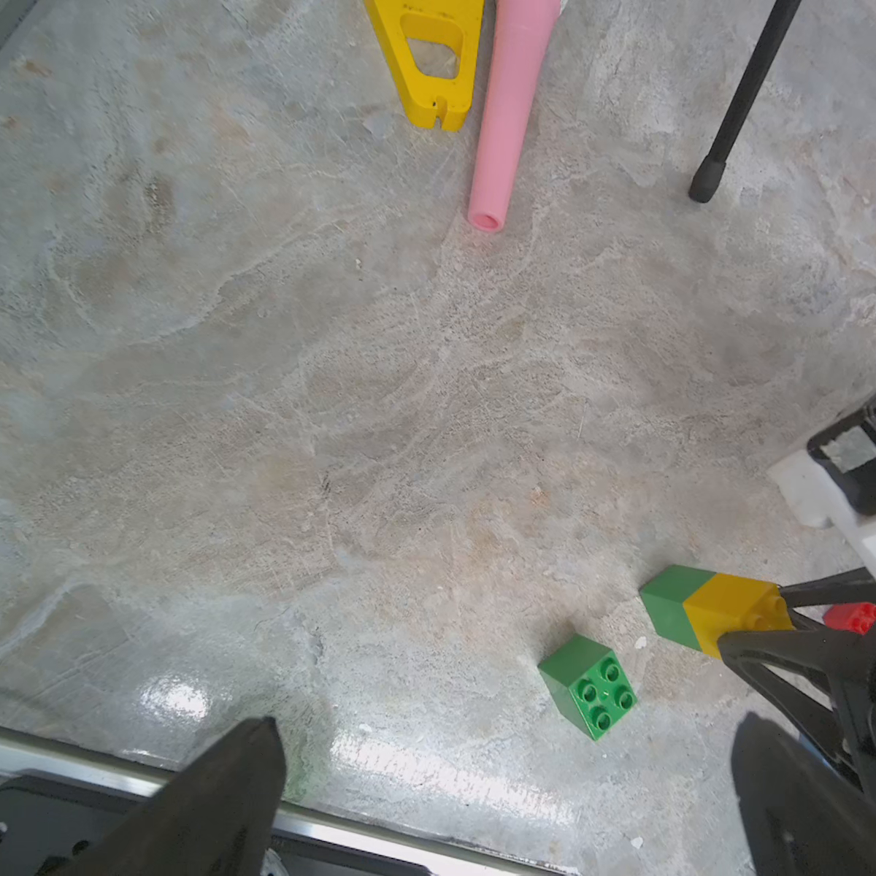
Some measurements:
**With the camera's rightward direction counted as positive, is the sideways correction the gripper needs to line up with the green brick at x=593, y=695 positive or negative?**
positive

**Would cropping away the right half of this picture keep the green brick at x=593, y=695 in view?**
no

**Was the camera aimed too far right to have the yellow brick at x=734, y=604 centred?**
no

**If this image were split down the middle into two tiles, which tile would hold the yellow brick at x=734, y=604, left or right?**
right

